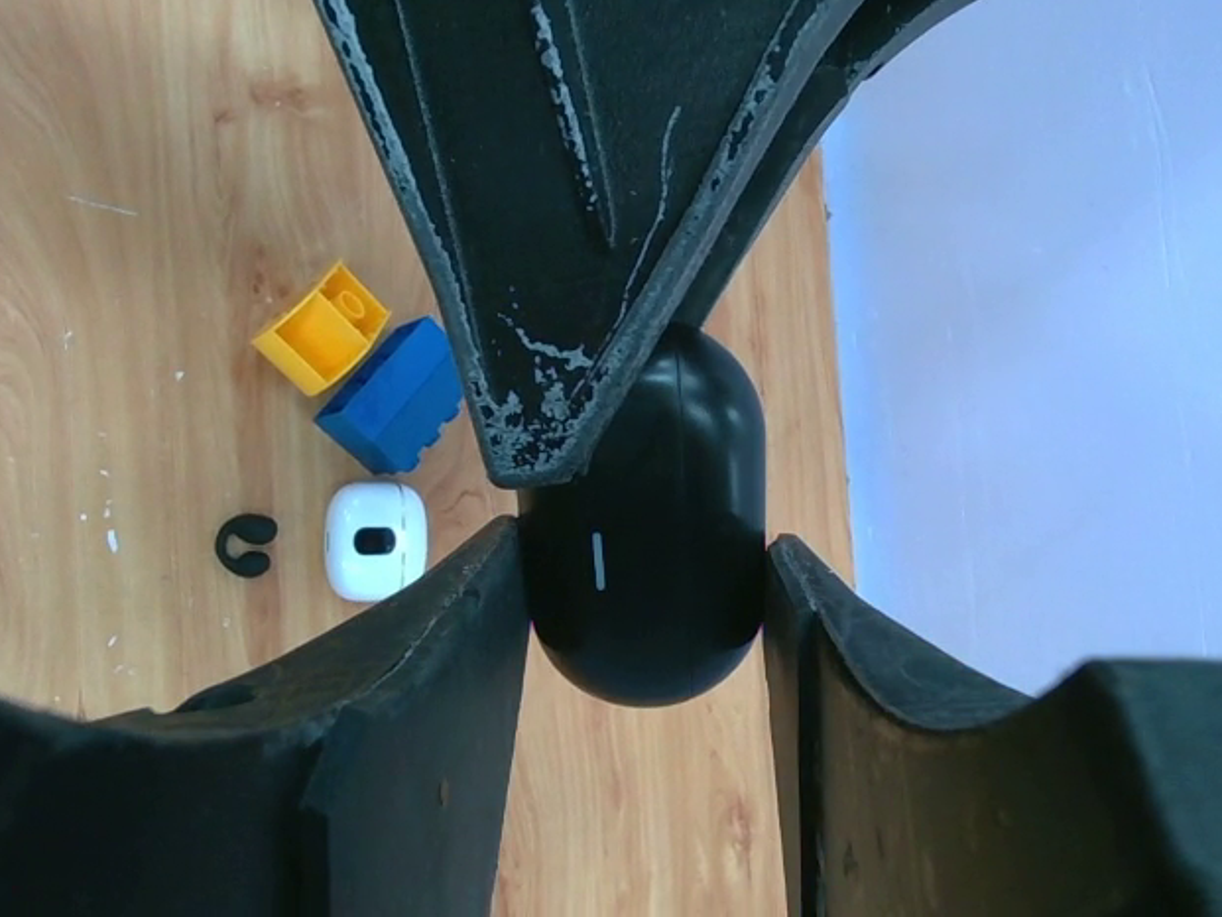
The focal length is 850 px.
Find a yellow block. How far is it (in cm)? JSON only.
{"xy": [315, 345], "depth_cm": 34.3}
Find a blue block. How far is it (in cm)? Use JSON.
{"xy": [396, 400], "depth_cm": 37.8}
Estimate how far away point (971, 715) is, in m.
0.06
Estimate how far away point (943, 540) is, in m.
0.63
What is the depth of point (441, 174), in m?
0.10
